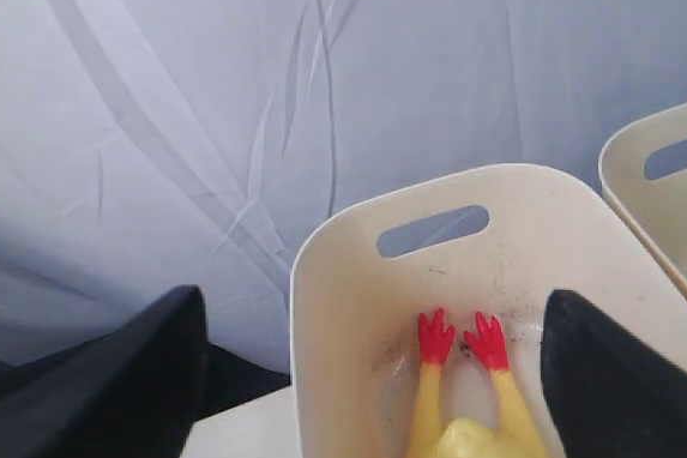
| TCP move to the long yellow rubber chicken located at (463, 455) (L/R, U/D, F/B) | 4 centimetres to the right / 16 centimetres down / 12 centimetres forward |
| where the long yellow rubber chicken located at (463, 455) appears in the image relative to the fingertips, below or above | below |
